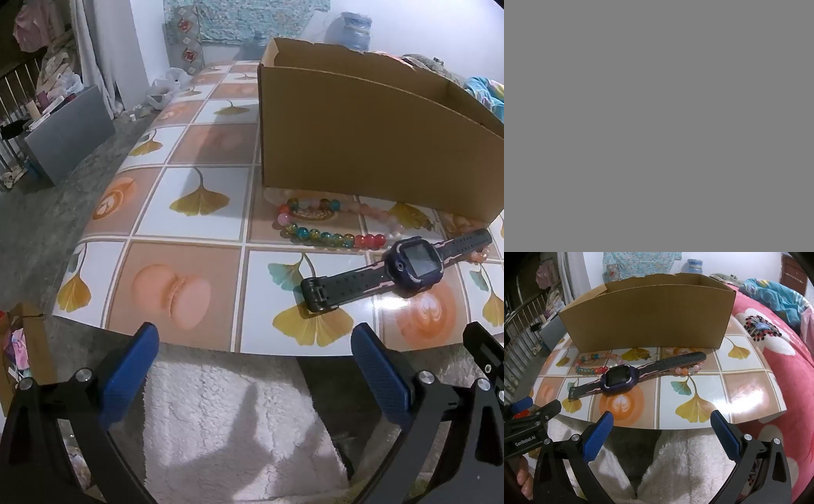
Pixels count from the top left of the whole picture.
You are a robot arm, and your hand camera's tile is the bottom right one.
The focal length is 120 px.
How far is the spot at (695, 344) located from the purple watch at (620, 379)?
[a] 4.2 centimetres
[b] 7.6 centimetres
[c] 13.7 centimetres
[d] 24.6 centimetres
c
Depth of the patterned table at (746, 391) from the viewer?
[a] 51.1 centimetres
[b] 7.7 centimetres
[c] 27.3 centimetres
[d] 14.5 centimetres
d
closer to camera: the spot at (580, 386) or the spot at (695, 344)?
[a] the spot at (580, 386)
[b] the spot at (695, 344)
a
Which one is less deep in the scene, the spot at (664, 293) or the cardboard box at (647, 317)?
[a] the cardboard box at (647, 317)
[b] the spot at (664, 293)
b
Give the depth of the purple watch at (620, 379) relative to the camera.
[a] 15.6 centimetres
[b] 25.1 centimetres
a
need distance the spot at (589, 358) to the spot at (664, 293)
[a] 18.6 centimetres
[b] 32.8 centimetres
a
